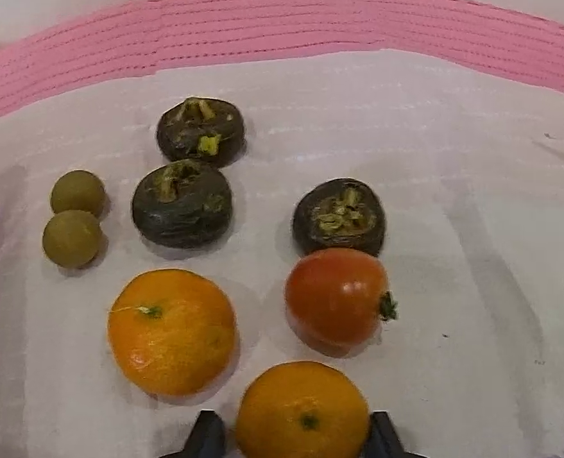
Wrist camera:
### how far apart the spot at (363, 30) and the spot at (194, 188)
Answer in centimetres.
20.3

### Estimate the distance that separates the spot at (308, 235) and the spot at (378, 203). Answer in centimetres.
2.9

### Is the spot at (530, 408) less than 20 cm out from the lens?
yep

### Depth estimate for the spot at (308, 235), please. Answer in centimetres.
14.0

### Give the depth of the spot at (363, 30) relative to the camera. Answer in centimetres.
26.5

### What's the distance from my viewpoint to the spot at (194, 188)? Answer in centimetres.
14.3

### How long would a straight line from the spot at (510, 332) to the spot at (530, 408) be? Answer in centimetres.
3.2

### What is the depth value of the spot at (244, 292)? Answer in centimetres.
14.3

